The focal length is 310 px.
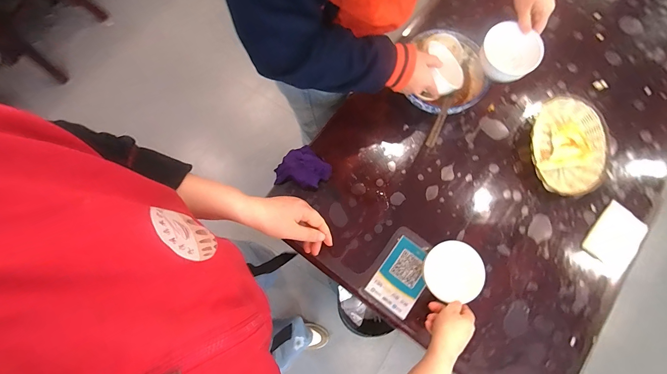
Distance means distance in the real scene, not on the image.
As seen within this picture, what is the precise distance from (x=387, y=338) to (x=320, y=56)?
1130mm

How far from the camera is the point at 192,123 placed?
1504 mm

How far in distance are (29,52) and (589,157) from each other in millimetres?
2170

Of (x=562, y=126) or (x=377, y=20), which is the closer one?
(x=377, y=20)

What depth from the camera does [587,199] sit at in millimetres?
634

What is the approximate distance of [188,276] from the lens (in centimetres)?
23.8

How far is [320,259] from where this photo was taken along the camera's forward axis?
60.5 centimetres

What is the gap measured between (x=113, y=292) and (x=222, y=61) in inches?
60.12

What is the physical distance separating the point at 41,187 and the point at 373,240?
52.1 cm

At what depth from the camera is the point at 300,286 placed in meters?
1.253

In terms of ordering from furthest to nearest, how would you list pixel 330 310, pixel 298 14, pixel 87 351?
1. pixel 330 310
2. pixel 298 14
3. pixel 87 351

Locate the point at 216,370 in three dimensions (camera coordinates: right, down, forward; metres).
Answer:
(-0.086, 0.136, 0.229)

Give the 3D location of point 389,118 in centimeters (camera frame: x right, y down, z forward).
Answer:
(13.8, -17.0, 76.6)

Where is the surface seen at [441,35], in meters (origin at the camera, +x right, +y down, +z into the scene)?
(0.233, -0.328, 0.669)

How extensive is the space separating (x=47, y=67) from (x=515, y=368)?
209.9 cm

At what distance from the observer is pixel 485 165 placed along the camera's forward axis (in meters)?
0.662

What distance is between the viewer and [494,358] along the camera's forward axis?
567 millimetres

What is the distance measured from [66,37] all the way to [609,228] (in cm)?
216.5

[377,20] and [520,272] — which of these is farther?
[520,272]

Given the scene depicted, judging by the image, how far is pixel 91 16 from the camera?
1.528 m

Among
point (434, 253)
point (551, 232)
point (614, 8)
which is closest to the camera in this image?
point (434, 253)

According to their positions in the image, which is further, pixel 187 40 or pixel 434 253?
pixel 187 40

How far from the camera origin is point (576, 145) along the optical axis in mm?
641
